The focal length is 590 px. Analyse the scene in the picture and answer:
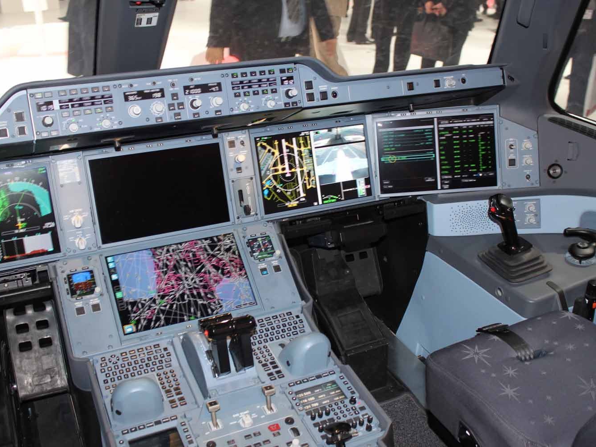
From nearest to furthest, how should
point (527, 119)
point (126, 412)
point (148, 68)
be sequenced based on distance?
point (126, 412) < point (148, 68) < point (527, 119)

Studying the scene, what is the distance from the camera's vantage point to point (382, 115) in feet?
9.59

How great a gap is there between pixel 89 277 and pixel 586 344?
1889 mm

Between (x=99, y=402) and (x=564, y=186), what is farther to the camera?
(x=564, y=186)

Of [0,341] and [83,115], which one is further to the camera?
[0,341]

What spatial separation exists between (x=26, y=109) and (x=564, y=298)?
7.35ft

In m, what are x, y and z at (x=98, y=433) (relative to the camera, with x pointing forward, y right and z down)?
(2.34, -0.78, 0.83)

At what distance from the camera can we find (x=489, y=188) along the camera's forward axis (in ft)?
9.90

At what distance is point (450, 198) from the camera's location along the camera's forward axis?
2953 millimetres

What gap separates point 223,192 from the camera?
107 inches

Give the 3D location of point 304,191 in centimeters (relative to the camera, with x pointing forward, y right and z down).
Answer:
(283, 3, -15)

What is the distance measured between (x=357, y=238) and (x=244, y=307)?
0.77 meters

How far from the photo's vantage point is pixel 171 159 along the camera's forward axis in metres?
2.60

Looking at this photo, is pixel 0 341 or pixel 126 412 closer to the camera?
pixel 126 412

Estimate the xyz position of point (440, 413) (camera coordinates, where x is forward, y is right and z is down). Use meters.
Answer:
(1.93, 0.46, 0.62)

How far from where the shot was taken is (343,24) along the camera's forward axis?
3.39 m

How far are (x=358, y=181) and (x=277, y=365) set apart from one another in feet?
3.43

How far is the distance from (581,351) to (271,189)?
1458 millimetres

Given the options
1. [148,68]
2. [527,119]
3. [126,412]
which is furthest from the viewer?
[527,119]

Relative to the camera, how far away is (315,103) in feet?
8.33

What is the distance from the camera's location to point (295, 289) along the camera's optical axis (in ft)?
8.67

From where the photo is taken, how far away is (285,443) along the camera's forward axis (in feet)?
6.46

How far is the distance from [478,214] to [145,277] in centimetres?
164
